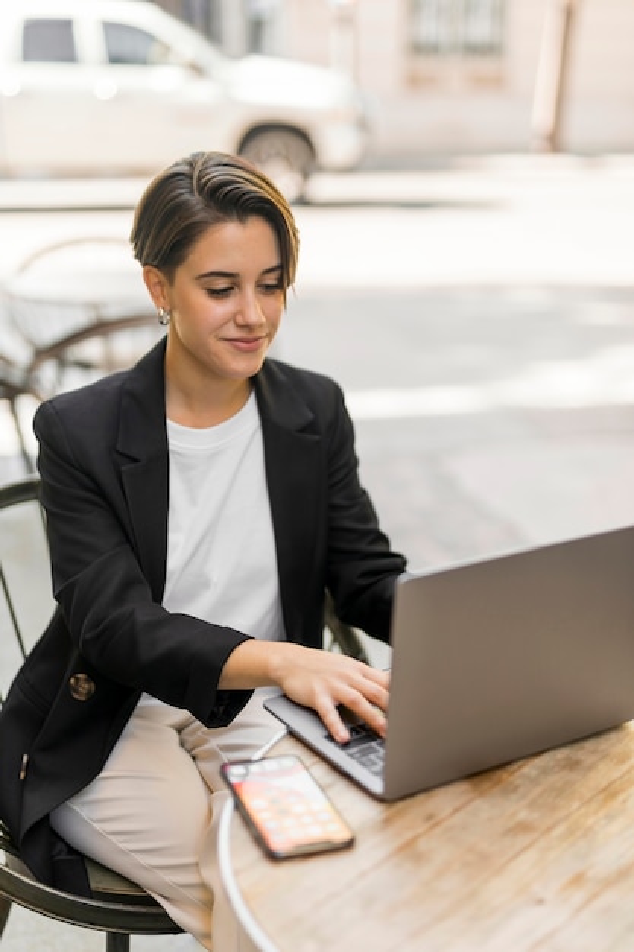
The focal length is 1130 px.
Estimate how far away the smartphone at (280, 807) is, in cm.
112.6
